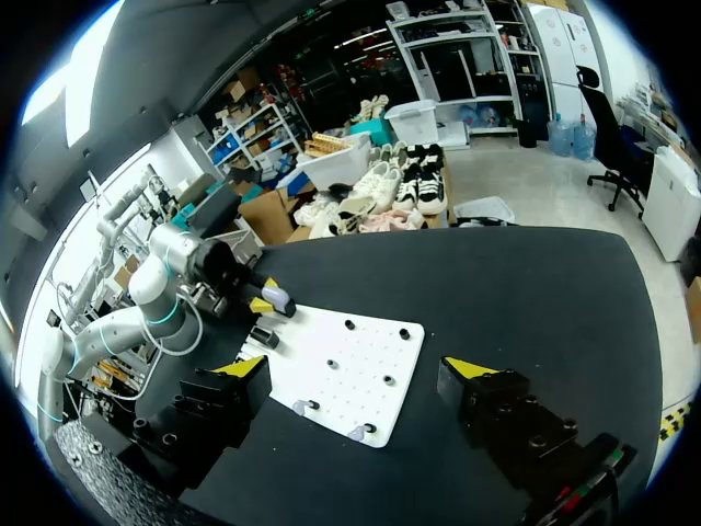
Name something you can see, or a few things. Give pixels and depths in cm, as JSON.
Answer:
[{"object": "board", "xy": [360, 378], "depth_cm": 26.1}]

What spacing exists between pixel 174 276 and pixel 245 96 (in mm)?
3925

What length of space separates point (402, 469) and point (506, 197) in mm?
1863

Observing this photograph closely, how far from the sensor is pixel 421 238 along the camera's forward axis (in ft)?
1.283

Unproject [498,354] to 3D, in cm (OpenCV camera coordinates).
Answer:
(16.4, 9.1, 21.6)

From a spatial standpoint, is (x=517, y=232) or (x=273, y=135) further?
(x=273, y=135)

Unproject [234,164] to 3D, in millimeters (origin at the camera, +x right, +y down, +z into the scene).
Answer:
(-2455, -2250, 3868)

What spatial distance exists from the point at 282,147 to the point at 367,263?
3.798 meters

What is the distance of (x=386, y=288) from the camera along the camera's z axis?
350mm

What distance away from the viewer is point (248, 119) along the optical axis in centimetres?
285.8

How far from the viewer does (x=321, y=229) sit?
997 millimetres

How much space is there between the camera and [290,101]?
8.564ft

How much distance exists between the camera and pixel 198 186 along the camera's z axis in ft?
9.561

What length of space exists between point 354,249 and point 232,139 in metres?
4.478

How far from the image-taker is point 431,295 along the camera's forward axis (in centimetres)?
30.9

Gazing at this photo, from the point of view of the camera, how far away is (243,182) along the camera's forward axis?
127.31 inches

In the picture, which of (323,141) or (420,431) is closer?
(420,431)

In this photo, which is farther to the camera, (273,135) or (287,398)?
(273,135)
